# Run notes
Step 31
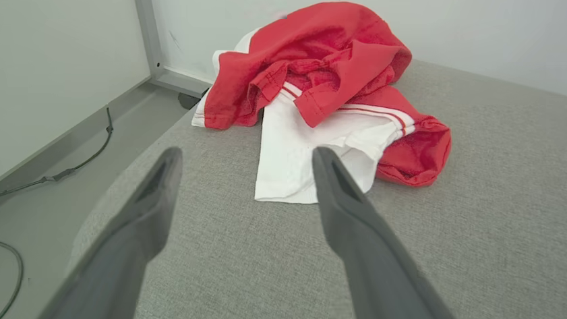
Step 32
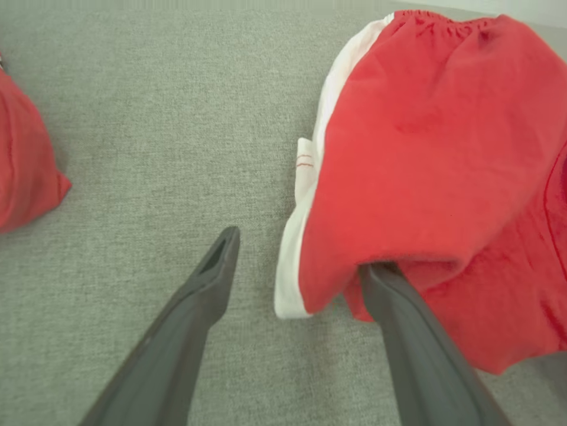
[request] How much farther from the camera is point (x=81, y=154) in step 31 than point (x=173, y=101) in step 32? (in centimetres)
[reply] 56.3cm.
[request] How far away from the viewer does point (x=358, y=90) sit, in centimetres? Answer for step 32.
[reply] 13.0cm.
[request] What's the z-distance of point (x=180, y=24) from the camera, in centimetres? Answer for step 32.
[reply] 21.1cm.
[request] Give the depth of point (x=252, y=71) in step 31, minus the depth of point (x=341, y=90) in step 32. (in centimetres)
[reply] 18.0cm.
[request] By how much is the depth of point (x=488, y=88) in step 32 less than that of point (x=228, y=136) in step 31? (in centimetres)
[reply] 21.6cm.
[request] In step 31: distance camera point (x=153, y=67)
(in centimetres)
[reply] 85.8cm.
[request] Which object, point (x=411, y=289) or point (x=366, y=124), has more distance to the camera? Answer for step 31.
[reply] Point (x=366, y=124).
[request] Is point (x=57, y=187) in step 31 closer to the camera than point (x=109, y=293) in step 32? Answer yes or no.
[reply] No.
